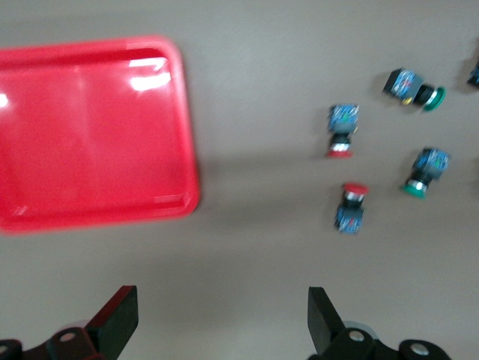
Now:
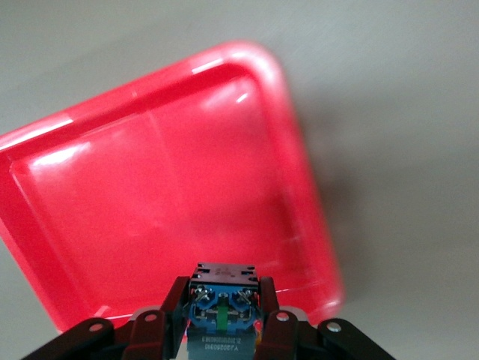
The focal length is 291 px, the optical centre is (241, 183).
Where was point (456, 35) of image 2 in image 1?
[273, 63]
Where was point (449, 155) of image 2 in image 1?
[267, 125]
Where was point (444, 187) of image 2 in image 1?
[264, 142]
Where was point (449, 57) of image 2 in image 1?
[269, 73]
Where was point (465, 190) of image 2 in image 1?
[274, 146]
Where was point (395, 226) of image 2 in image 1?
[238, 162]
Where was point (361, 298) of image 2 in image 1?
[216, 207]
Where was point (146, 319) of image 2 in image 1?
on the gripper
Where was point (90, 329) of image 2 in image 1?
on the gripper
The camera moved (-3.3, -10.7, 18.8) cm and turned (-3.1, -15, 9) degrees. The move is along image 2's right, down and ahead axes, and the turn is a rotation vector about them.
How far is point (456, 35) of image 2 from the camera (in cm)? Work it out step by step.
Match in image 1: (273, 63)
Lens distortion: small
With the camera's turn undone = (273, 63) rotated by (3.1, 15, -9) degrees = (333, 26)
Parallax in x = 333 − 456 = -123 px
Pixels from centre = 333 − 241 = 92 px
Depth = (focal length × move right − pixels from centre × move ahead) / parallax = (291 × (-3.3) − 92 × 18.8) / (-123) = (-960.3 − 1729.6) / (-123) = -2689.9 / (-123) = 21.9 cm
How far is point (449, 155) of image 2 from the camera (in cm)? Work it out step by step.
Match in image 1: (267, 125)
Lens distortion: small
With the camera's turn undone = (267, 125) rotated by (3.1, 15, -9) degrees = (336, 95)
Parallax in x = 336 − 449 = -113 px
Pixels from centre = 336 − 241 = 95 px
Depth = (focal length × move right − pixels from centre × move ahead) / parallax = (291 × (-3.3) − 95 × 18.8) / (-113) = (-960.3 − 1786) / (-113) = -2746.3 / (-113) = 24.3 cm
